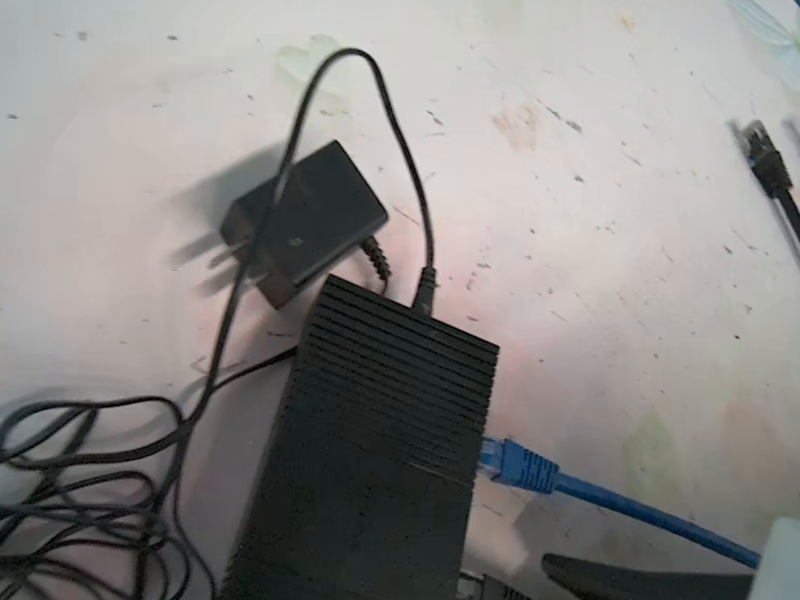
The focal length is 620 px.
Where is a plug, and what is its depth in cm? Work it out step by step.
Location: (326, 216)
Edges: (245, 263), (368, 184)
Span in the image = sqrt((368 - 245)^2 + (263 - 184)^2) = 146 px
Actual span: about 5.5 cm
Depth = focal length * actual span / span in the image = 620 * 5.5 / 146 = 23.4 cm
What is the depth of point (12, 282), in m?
0.21
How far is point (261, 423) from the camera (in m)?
0.22
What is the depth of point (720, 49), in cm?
40.2
